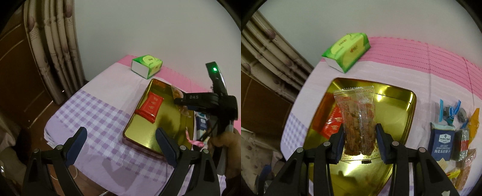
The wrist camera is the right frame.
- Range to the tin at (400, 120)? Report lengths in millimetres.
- 163 millimetres
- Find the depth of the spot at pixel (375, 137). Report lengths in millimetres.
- 104 millimetres
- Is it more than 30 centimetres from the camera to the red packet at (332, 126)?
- no
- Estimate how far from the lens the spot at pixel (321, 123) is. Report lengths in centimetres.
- 19.8 centimetres
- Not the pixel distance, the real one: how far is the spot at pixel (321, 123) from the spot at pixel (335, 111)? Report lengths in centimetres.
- 4.5 centimetres
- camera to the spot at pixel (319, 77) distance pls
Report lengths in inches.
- 12.2 inches
